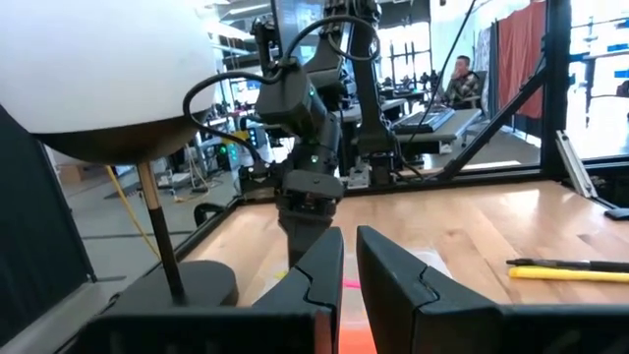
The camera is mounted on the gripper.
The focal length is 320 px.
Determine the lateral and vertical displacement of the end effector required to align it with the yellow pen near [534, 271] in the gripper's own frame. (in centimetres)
right 25.2, then down 17.9
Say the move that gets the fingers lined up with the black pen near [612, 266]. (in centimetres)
right 33.5, then down 16.6
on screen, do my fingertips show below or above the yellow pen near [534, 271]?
above
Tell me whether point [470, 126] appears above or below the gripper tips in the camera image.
above
